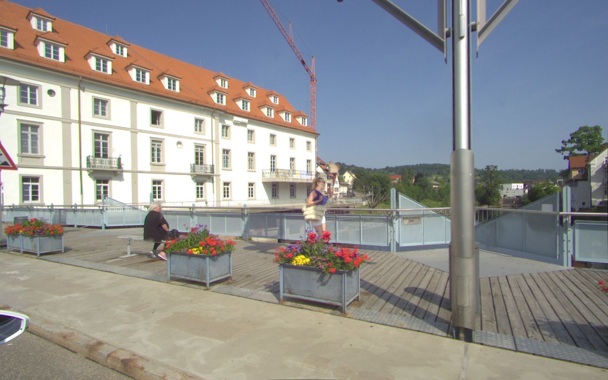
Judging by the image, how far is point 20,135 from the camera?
21699 mm

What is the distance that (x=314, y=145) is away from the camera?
48.3 metres

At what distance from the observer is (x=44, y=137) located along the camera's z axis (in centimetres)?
2270

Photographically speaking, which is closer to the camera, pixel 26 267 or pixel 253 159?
pixel 26 267

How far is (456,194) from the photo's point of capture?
2974 mm

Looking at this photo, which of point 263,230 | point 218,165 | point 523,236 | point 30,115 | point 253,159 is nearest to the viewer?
point 523,236

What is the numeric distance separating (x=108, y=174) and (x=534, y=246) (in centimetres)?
2889

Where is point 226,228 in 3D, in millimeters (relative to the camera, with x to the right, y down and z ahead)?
(-2484, 1015, 9964)

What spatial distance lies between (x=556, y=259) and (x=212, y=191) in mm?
31374

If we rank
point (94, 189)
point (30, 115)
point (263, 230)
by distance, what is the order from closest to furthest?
point (263, 230)
point (30, 115)
point (94, 189)

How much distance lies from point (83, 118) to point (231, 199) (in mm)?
15854

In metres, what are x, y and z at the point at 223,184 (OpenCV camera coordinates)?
(-9.19, -1.23, 35.17)

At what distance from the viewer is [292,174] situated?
43.0 m

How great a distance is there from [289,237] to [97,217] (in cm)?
991

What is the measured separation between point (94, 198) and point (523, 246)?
2847 centimetres

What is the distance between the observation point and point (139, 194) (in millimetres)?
27817

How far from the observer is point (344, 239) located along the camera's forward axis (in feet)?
26.3

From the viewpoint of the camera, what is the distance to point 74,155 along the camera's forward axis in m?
24.2

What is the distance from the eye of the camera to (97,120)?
2533cm

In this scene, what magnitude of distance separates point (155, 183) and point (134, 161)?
4.84m

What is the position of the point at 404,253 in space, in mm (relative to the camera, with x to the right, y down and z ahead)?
(2343, 1293, 7249)

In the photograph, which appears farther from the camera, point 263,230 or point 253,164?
point 253,164
